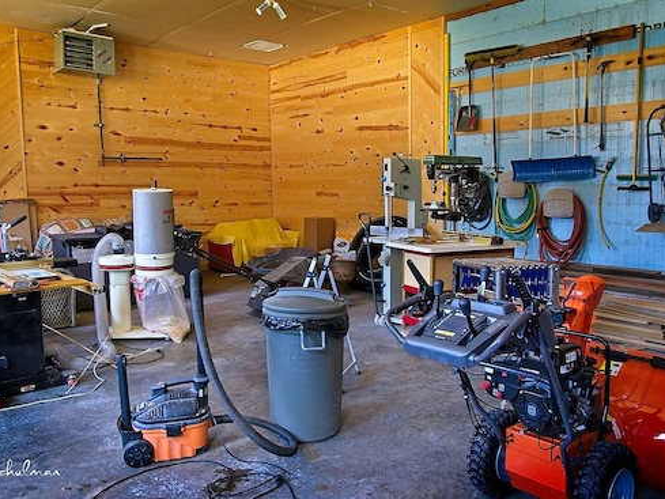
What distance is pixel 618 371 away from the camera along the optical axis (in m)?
2.56

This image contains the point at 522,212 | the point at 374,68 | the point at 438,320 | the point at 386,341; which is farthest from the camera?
the point at 374,68

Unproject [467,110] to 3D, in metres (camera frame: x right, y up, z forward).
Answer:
(1.40, 1.44, 6.13)

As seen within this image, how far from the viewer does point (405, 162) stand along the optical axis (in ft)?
16.5

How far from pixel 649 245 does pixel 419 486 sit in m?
3.43

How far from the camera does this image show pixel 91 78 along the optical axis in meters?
7.29

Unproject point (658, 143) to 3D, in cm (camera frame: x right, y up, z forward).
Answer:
(263, 86, 473)

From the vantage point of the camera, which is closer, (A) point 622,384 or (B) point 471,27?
(A) point 622,384

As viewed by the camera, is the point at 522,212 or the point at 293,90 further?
the point at 293,90

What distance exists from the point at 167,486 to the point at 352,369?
171 cm

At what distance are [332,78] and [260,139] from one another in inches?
61.8

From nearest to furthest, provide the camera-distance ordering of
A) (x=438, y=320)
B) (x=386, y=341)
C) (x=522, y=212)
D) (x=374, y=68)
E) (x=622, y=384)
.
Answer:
(x=438, y=320) < (x=622, y=384) < (x=386, y=341) < (x=522, y=212) < (x=374, y=68)

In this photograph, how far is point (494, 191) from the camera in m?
5.98

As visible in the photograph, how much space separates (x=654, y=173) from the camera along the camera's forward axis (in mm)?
4747

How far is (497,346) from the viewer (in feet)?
5.57

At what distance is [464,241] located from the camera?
4.83 meters

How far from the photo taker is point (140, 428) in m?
2.77

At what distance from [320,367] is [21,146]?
18.4 ft

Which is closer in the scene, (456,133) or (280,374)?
(280,374)

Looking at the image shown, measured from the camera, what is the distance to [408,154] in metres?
6.93

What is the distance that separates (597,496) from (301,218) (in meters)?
6.81

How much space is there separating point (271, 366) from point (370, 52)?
534 cm

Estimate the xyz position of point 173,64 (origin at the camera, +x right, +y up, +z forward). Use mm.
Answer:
(-2109, 2454, 7914)
